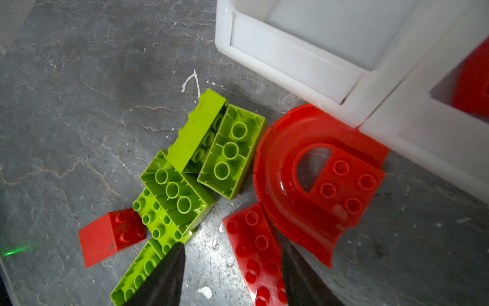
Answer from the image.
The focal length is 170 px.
Input: Guess how far the studs-up red brick at (x=118, y=230) is from the lens. Measure in m. Answer in a sentence.
Output: From the lens, the studs-up red brick at (x=118, y=230) is about 0.148 meters away.
Input: How far do the fingertips need to slide left or right to match up with the studs-up red brick at (x=118, y=230)? Measure in m. Answer in a sentence.
Output: Centering the tool tip on the studs-up red brick at (x=118, y=230) calls for a sideways translation of 0.099 meters left.
